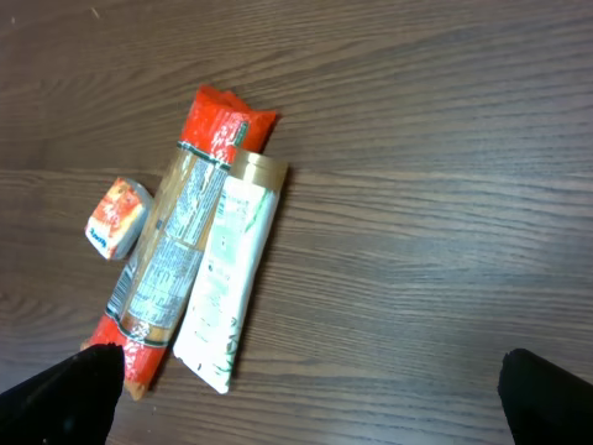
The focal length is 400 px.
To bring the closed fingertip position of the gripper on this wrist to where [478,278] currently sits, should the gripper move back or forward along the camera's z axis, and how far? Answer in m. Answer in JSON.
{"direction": "forward", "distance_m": 0.201}

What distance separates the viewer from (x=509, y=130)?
29.7 centimetres

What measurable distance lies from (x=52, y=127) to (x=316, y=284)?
41.7cm

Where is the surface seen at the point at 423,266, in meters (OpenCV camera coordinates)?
(0.101, 0.035, 0.314)

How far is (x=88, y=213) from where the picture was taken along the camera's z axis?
1.579ft

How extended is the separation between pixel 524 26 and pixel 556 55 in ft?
0.112

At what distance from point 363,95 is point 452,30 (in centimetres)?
8.8

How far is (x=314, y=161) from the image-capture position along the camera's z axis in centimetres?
36.4

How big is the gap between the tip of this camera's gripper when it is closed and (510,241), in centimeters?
25.0

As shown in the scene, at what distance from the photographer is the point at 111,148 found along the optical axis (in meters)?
0.476

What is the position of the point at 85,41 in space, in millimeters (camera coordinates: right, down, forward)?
(-269, -232, 518)

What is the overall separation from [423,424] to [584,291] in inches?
5.98

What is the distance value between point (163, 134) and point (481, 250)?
1.122 feet

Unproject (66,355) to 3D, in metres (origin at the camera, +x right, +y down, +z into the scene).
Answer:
(-0.267, 0.154, 0.472)

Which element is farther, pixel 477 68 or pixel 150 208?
pixel 150 208

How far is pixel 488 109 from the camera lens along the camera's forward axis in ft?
1.000

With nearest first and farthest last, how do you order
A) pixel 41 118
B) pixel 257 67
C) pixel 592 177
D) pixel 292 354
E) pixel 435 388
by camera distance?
pixel 592 177 < pixel 435 388 < pixel 292 354 < pixel 257 67 < pixel 41 118

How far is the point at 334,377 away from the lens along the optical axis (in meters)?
0.335

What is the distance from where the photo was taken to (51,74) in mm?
541

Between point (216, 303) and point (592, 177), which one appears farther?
point (216, 303)

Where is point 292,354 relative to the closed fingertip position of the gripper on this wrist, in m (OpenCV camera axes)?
(-0.007, 0.081, 0.258)

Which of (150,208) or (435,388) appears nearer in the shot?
(435,388)

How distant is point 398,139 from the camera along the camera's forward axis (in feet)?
1.093

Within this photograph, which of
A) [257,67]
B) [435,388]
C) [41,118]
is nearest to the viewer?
[435,388]

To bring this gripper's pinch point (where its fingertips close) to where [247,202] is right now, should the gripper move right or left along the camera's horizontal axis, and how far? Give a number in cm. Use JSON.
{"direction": "left", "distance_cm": 4.4}

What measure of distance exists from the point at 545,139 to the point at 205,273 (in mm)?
299

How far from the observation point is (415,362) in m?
0.309
